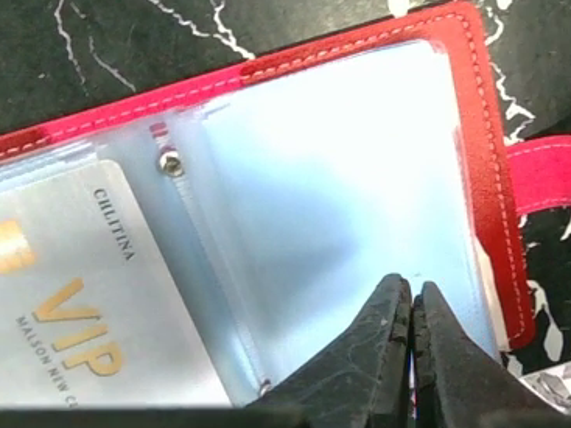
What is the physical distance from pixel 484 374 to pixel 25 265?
10.9 cm

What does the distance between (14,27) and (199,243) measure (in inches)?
2.32

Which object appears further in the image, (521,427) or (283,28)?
(283,28)

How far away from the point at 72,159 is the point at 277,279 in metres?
0.054

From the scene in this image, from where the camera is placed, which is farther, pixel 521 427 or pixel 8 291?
pixel 8 291

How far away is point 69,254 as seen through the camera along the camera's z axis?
15.9 cm

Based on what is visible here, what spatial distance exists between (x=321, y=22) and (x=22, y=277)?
8.6 centimetres

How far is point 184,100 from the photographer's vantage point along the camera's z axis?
0.156 metres

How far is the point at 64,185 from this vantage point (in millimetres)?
153

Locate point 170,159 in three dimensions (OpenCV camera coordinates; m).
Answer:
(-0.024, -0.012, 0.156)

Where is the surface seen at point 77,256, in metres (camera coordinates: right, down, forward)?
(-0.045, 0.009, 0.160)

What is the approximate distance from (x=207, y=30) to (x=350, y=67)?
3.2 cm

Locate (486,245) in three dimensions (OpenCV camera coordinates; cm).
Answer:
(5.6, 0.9, 18.1)

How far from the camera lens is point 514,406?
7.4 cm

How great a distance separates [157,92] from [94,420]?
126mm

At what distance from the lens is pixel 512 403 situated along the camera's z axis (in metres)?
0.075

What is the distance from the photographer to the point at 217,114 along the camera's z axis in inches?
6.04

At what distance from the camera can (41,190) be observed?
15.2cm

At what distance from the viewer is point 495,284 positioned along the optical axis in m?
0.187

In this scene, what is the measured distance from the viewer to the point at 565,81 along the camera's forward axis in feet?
0.553
